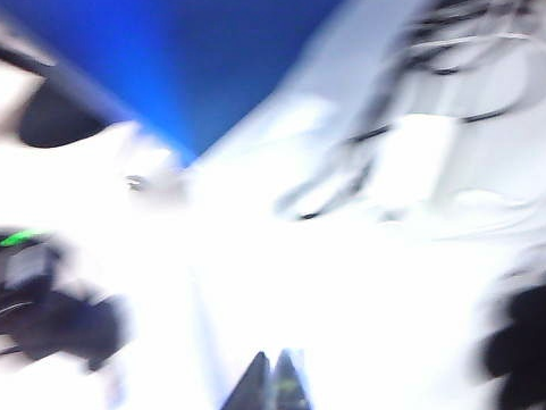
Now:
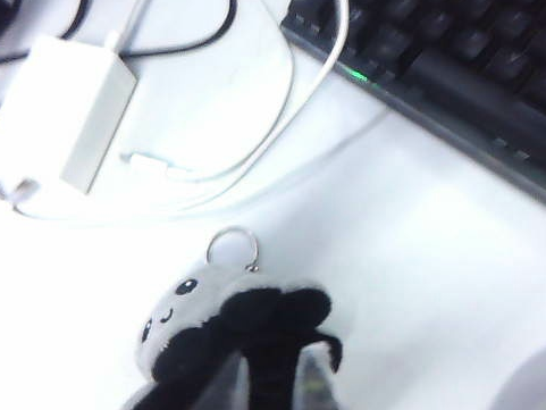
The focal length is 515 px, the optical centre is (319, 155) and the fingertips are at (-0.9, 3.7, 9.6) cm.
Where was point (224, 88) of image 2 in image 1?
[538, 138]
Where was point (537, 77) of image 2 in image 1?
out of view
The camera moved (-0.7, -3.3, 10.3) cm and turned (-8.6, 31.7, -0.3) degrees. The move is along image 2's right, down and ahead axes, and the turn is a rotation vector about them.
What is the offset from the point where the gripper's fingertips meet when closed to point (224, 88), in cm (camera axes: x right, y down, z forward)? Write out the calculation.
Match in image 1: (538, 138)
Lens distortion: small
Corrected for the turn = (538, 138) rotated by (8.6, -31.7, 0.3) degrees = (241, 62)
Disparity in y = 62 - 88 = -26 px
Pixels from centre = 62 - 155 = -93 px
Depth = (focal length · move down - pixels from centre · move ahead) / disparity = (515 · (-3.3) - (-93) · 10.3) / (-26) = (-1699.5 - (-957.9)) / (-26) = -741.6 / (-26) = 28.5 cm
Right of the camera = (x - centre x) · depth / focal length = (224 - 319) · 28.5 / 515 = -5.3 cm
Down from the camera = (y - centre y) · depth / focal length = (88 - 155) · 28.5 / 515 = -3.7 cm
From the fingertips = (right, down, depth) - fingertips = (-5.3, -3.7, 28.5) - (-0.9, 3.7, 9.6) = (-4.4, -7.4, 18.9) cm
Between the fingers? no
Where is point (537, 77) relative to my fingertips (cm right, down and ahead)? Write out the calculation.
Match in image 1: out of view, so can't triangulate
Depth by eye ≈ 22.5 cm
Right of the camera = (x - centre x) · depth / focal length = (537 - 319) · 22.5 / 515 = 9.5 cm
Down from the camera = (y - centre y) · depth / focal length = (77 - 155) · 22.5 / 515 = -3.4 cm
From the fingertips = (right, down, depth) - fingertips = (9.5, -3.4, 22.5) - (-0.9, 3.7, 9.6) = (10.4, -7.1, 12.9) cm
Between the fingers? no
